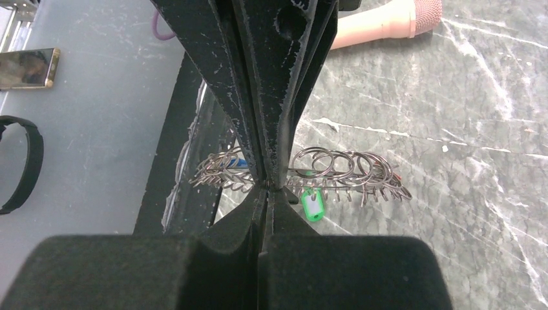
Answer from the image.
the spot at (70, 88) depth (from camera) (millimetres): 493
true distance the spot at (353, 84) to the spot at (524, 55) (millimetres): 185
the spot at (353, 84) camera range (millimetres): 355
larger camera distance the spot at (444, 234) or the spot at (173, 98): spot at (173, 98)
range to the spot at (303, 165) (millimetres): 350
